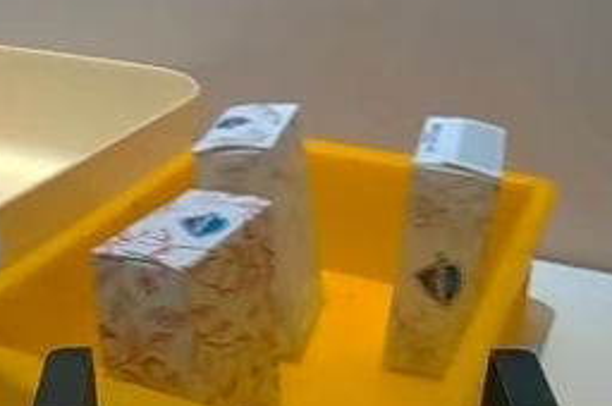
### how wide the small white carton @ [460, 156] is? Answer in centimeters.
3 cm

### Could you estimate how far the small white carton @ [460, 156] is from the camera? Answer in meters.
0.38 m

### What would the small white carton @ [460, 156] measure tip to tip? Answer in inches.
4 in

